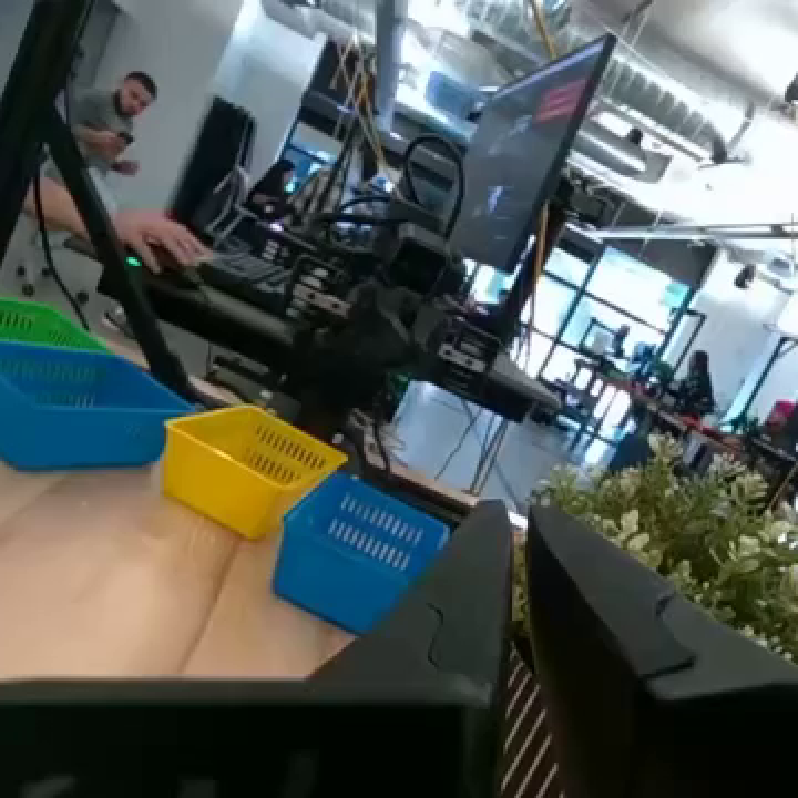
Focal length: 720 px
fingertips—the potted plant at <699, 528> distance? approx 228 mm
